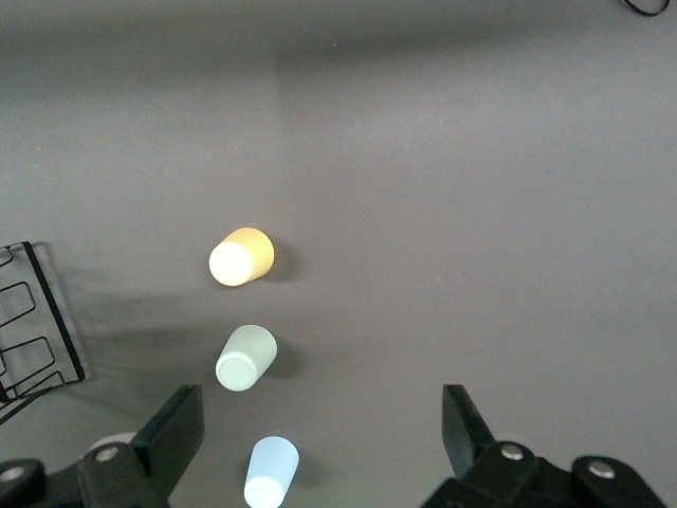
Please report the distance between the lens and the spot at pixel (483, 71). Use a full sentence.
In this image, the depth of the spot at pixel (483, 71) is roughly 544 mm.

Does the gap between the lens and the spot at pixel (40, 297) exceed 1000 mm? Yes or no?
no

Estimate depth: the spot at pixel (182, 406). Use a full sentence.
The spot at pixel (182, 406) has a depth from the camera of 134 mm.

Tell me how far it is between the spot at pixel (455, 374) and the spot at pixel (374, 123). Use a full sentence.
A straight line from the spot at pixel (455, 374) to the spot at pixel (374, 123) would be 388 mm long.

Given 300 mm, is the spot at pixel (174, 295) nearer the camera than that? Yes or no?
no

